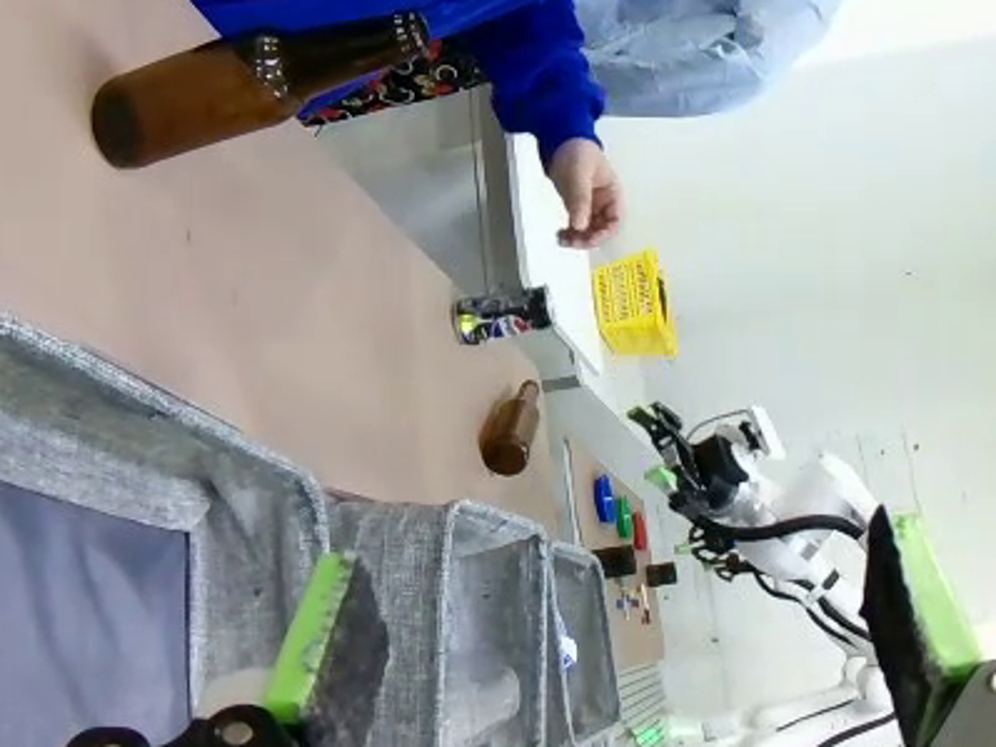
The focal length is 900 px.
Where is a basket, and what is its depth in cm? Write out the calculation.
Position in the image: (632, 288)
Edge pixels: (623, 260), (643, 356)
Apparent size = sqrt((643 - 623)^2 + (356 - 260)^2) = 98 px
Actual size ≈ 27.7 cm
Distance = focal length * actual size / apparent size = 900 * 27.7 / 98 = 254.4 cm
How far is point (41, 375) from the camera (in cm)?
32.1
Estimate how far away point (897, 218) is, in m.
3.22
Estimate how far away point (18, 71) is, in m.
0.38
